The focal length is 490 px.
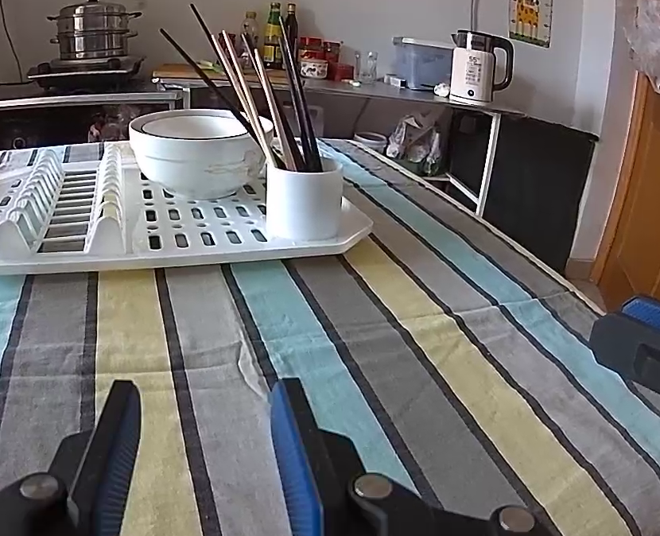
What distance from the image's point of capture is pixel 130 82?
1.318 metres

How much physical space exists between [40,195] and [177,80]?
973 millimetres

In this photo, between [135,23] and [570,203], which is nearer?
[135,23]

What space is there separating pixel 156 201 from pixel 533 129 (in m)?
1.782

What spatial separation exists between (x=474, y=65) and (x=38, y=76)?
1.338m

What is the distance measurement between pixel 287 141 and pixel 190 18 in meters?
1.462

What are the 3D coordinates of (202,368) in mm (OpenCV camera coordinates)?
(-72, 59, 272)

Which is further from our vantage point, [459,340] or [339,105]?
[339,105]

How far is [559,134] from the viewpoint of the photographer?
6.129ft

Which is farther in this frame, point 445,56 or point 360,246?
point 445,56

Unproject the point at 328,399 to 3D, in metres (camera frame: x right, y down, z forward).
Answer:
(0.001, 0.073, 0.267)

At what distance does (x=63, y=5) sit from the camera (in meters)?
1.439

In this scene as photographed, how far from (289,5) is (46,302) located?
65.27 inches

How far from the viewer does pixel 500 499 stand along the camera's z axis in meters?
0.217

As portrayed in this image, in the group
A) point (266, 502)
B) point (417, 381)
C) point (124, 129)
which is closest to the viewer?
point (266, 502)

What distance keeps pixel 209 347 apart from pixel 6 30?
68.86 inches

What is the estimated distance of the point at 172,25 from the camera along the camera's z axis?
1.581 metres

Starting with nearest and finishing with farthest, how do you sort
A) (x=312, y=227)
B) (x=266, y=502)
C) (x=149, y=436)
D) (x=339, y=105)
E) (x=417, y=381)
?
(x=266, y=502)
(x=149, y=436)
(x=417, y=381)
(x=312, y=227)
(x=339, y=105)

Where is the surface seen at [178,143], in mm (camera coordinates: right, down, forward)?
(-137, -117, 429)

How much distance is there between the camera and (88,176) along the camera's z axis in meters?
0.525

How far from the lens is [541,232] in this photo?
6.741 feet

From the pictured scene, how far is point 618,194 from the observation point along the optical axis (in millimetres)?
1995

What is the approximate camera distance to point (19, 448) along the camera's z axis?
0.620 ft
